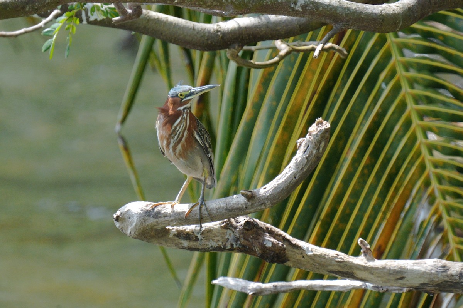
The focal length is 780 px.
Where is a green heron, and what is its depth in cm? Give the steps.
Position in the image: (186, 141)
Edge pixels: (178, 85), (200, 227)
Span in the image = √((200 - 178)² + (227 - 85)²) = 144 px
Real span ≈ 32.1 cm
Depth = focal length × real span / span in the image = 780 × 32.1 / 144 = 173.9 cm
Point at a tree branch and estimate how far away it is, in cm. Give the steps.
Position in the image: (299, 285)
Edge pixels: (212, 282), (410, 289)
Span in the image = √((410 - 212)² + (289 - 282)²) = 198 px
Real span ≈ 36.2 cm
Depth = focal length × real span / span in the image = 780 × 36.2 / 198 = 142.6 cm
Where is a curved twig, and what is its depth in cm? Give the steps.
Position in the image: (282, 52)
Edge pixels: (227, 57), (343, 48)
Span in the image = √((343 - 227)² + (57 - 48)²) = 116 px
Real span ≈ 22.1 cm
Depth = focal length × real span / span in the image = 780 × 22.1 / 116 = 148.6 cm
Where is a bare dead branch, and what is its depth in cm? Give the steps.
Position in the image: (234, 201)
Edge pixels: (123, 231), (325, 148)
Span in the image = √((325 - 123)² + (231 - 148)²) = 218 px
Real span ≈ 35.8 cm
Depth = focal length × real span / span in the image = 780 × 35.8 / 218 = 128.1 cm
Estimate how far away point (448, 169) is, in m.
1.40
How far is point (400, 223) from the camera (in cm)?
143.3
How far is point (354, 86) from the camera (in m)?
1.48
